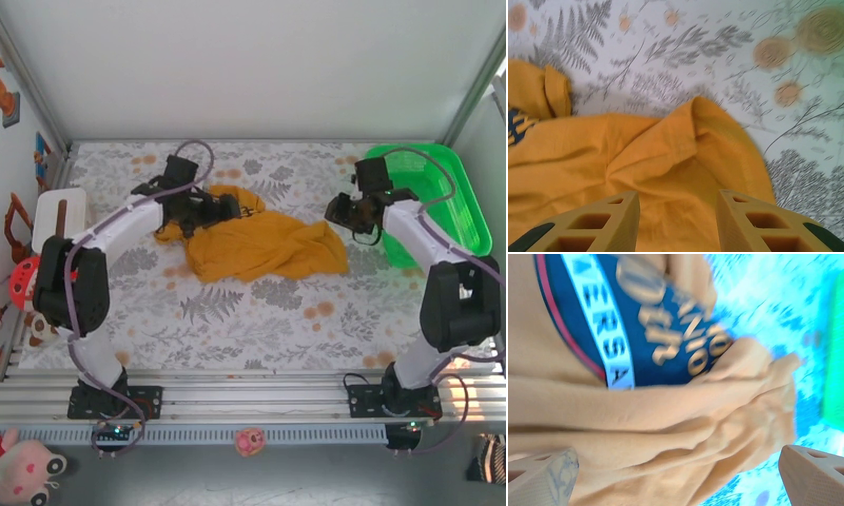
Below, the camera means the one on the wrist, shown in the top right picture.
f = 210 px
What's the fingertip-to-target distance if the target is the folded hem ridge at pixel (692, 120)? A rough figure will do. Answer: I estimate 0.10 m.
